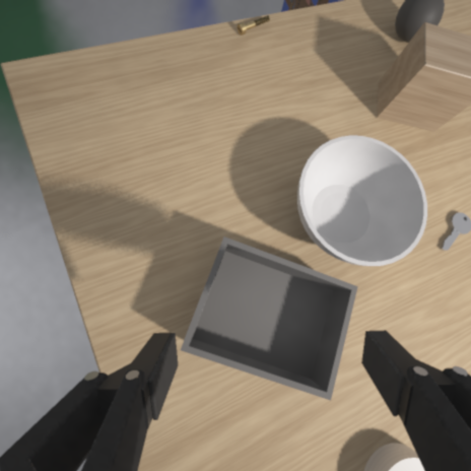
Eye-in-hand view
How far are you from the tray @ column 272, row 319? Measure from the fingertips. [cm]
~7.1 cm
Tell me whether the key @ column 457, row 228 is left or right of the end effector.
right
What planar move lines the claw up with the block @ column 435, row 78, no forward motion? [cm]
14.1 cm to the right; 16.0 cm up
Which way is the ball @ column 417, row 16 from the fingertips, left or right, and how far? [cm]
15.5 cm to the right
How far would the fingers have to move in a straight line to touch the bowl @ column 361, row 201? [cm]
~16.3 cm
How much should the claw move across and up or down to aim at the bolt @ column 252, row 24? [cm]
0.7 cm to the left; 22.5 cm up
How far in front of the tool tip does the block @ column 435, row 78 sit along the approach axis, ignoring sideways offset? [cm]
~12.2 cm
